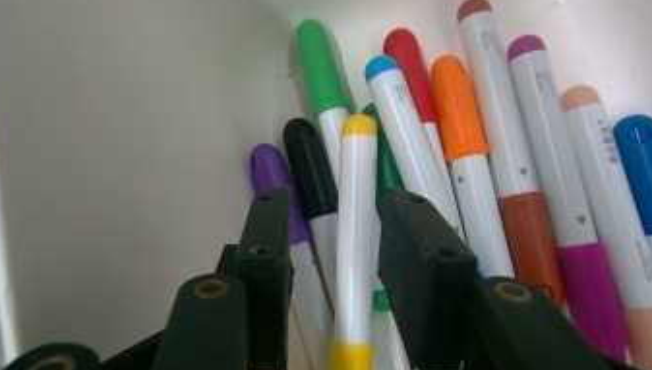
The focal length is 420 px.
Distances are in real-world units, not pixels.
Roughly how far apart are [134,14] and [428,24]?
0.136 metres

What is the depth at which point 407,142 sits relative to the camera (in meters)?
0.175

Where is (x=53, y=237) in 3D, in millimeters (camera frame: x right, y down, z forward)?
(-45, 9, 66)

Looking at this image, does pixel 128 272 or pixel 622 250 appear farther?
pixel 622 250

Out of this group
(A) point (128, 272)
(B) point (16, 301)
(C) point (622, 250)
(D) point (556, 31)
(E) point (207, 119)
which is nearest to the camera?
(B) point (16, 301)

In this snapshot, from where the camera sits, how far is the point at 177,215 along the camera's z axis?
0.110m

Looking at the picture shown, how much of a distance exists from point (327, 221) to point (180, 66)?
8.6 cm

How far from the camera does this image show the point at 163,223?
0.102 meters

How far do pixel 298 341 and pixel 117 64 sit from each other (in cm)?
12.5

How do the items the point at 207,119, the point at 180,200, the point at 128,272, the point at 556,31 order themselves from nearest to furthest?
1. the point at 128,272
2. the point at 180,200
3. the point at 207,119
4. the point at 556,31

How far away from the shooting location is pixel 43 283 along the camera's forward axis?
62 millimetres

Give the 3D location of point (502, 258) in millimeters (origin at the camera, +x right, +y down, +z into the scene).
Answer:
(68, 29, 168)

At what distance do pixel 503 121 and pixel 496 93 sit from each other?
1.2cm

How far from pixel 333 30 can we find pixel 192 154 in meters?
0.108

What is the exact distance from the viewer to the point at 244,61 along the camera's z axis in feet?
0.589

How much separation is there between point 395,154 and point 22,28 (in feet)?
0.445

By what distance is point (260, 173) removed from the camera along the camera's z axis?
7.01 inches

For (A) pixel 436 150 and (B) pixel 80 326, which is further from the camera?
(A) pixel 436 150

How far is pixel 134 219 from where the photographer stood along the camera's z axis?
0.297 feet

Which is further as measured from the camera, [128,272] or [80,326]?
[128,272]

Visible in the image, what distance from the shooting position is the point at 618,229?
0.542 feet

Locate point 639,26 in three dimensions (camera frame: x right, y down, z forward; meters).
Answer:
(0.123, -0.062, 0.174)

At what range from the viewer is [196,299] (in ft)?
0.202
